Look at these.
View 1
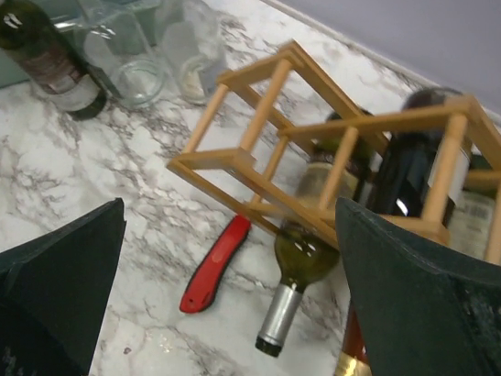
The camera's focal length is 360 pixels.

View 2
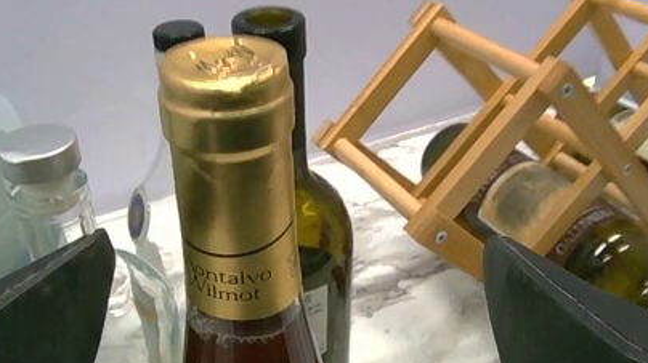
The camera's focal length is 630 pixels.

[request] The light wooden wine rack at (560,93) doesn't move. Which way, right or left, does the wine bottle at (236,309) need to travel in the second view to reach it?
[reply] right
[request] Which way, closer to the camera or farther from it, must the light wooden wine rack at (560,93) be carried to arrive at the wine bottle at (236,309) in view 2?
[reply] closer
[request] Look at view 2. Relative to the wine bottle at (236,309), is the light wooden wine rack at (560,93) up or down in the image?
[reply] up
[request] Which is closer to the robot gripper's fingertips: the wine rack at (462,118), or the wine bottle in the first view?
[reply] the wine rack
